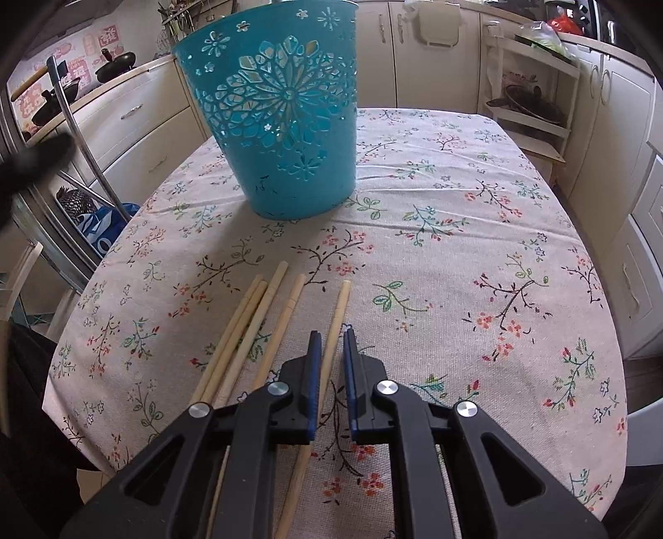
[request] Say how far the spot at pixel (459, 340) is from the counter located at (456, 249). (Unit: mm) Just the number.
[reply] 66
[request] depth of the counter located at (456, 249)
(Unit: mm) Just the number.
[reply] 158
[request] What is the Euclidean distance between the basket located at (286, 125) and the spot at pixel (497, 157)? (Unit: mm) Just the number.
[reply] 239
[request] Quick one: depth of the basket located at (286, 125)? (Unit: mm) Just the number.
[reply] 133
